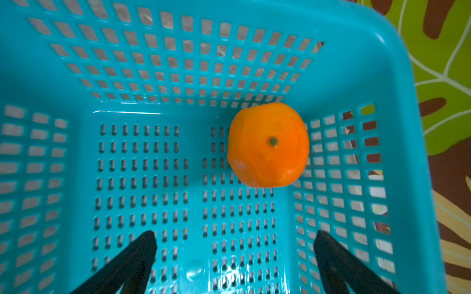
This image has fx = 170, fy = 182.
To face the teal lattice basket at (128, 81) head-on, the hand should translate 0.081 meters left and 0.074 meters up.
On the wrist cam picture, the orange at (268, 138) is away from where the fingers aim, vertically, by 0.035 meters up.
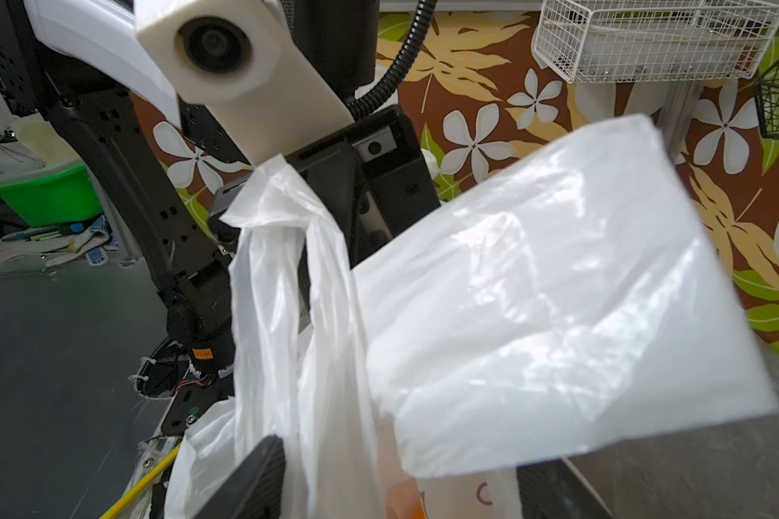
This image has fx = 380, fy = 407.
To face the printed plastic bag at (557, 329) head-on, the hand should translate 0.028 meters right and 0.044 meters up.
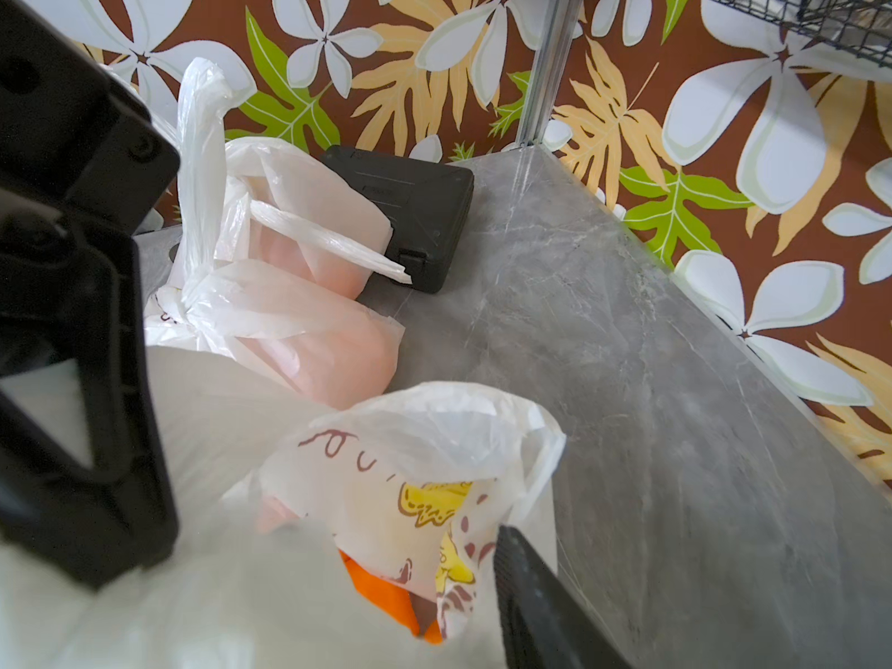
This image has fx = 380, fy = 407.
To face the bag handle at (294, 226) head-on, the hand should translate 0.091 meters left and 0.019 meters up.
